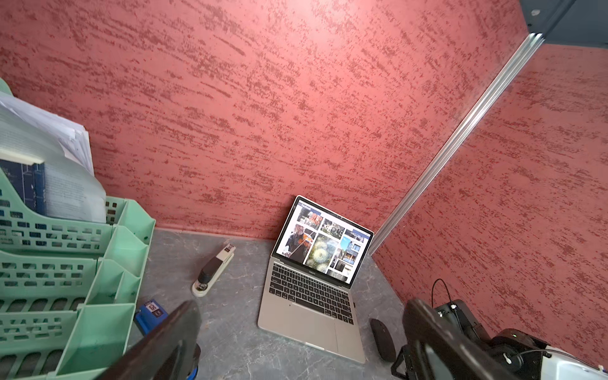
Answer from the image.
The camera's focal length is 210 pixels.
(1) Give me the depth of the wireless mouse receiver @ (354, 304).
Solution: About 69.9 cm.
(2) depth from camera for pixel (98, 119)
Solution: About 42.5 cm.
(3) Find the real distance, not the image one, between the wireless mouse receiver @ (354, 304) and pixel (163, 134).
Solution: About 71.0 cm.
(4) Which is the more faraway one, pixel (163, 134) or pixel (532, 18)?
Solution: Pixel (532, 18).
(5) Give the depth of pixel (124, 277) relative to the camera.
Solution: About 40.2 cm.
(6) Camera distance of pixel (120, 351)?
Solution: About 35.7 cm.
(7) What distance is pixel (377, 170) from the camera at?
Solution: About 79.2 cm.
